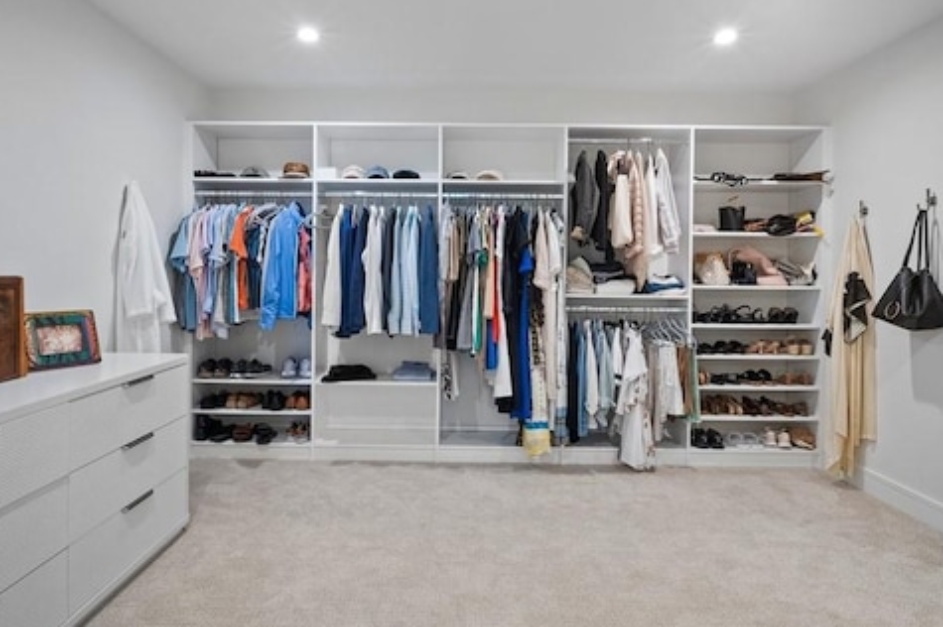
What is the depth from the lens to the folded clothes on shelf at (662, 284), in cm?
317.0
